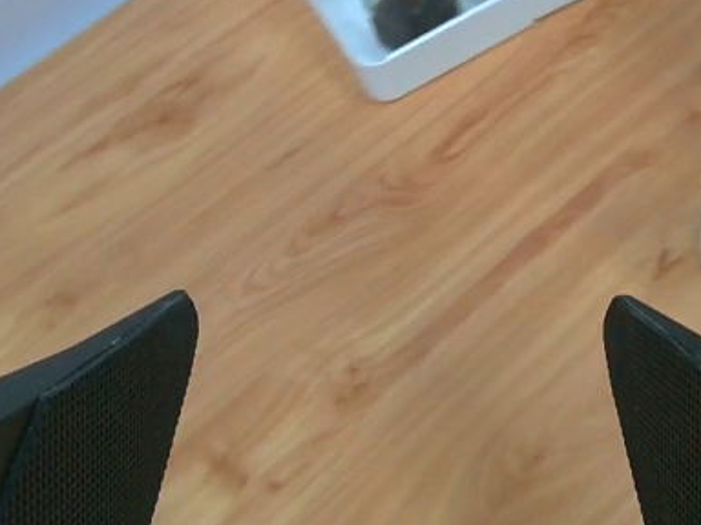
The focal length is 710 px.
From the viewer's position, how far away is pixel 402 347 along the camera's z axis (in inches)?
16.98

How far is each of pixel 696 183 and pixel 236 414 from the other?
1.038ft

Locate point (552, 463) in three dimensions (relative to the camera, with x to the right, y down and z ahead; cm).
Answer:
(10.8, 10.7, 38.0)

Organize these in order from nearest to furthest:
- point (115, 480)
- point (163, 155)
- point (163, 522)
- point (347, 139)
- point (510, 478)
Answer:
point (115, 480) < point (510, 478) < point (163, 522) < point (347, 139) < point (163, 155)

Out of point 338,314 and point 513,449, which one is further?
point 338,314

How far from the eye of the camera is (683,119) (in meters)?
0.446

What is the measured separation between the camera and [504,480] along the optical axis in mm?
383

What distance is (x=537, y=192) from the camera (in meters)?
0.452

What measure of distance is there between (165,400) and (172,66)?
1.672 ft

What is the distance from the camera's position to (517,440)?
390 millimetres

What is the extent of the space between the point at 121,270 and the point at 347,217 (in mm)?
166

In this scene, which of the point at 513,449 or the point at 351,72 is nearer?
the point at 513,449

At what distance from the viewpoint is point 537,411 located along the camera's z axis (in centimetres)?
39.3

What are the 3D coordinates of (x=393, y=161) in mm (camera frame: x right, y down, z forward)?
(30, -71, 493)

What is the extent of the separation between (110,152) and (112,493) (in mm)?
495

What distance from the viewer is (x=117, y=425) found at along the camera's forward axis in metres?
0.113

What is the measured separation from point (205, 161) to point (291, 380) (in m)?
0.190

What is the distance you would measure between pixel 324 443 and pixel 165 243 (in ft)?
0.626

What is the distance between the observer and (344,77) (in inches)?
21.26

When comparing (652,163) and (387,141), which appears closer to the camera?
(652,163)

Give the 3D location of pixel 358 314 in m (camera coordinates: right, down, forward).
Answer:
(0.006, 0.032, 0.449)

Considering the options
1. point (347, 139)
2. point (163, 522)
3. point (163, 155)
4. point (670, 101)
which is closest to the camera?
point (163, 522)

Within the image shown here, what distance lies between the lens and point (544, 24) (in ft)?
1.675
